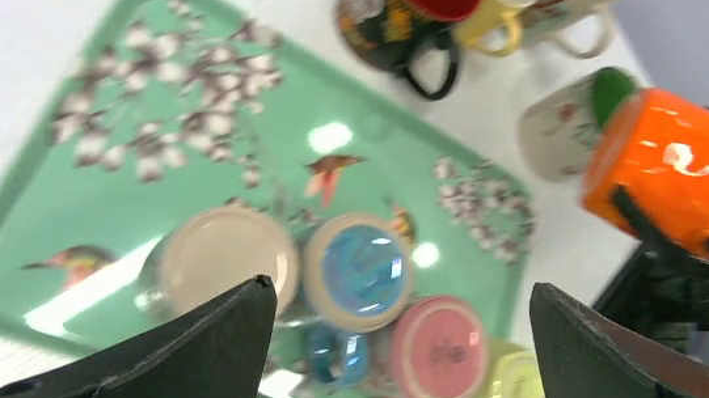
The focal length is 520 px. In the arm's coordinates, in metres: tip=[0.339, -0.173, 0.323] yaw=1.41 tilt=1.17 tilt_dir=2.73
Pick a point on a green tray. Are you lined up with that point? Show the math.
Green tray: at (190, 110)
Going straight down, the gripper lands at: (220, 325)
Gap right in the image ≈ -0.040 m
Gap up in the image ≈ 0.174 m
Image right, in the arm's axes = (cos(yaw), sin(yaw)) = (cos(1.41), sin(1.41)) = (0.160, 0.987)
Image up, in the arm's axes = (-sin(yaw), cos(yaw)) = (-0.987, 0.160)
Move = gap right · image right + gap up · image up = -0.040 · (0.160, 0.987) + 0.174 · (-0.987, 0.160) = (-0.178, -0.012) m
New position = tip + move = (0.339, -0.173) + (-0.178, -0.012) = (0.161, -0.185) m
Distance to move = √((-0.178)² + (-0.012)²) = 0.178 m
Lined up (within 0.02 m)? 0.178 ≥ 0.02, so no
